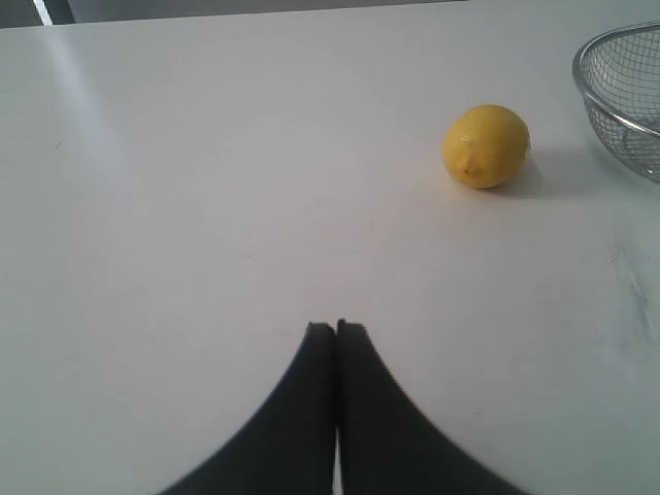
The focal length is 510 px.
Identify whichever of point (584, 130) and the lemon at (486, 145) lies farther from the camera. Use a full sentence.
Ranking point (584, 130) and the lemon at (486, 145) by depth, the farther comes out as point (584, 130).
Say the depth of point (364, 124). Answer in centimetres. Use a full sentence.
The range from the camera to point (364, 124) is 44.6 centimetres.
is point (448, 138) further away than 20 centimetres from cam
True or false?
True
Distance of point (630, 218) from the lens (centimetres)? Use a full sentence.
The camera is separated from point (630, 218) by 34.0 centimetres.
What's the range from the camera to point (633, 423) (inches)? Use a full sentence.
Seen from the camera, point (633, 423) lies at a depth of 9.2 inches.
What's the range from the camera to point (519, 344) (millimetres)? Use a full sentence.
Point (519, 344) lies at roughly 267 millimetres from the camera.
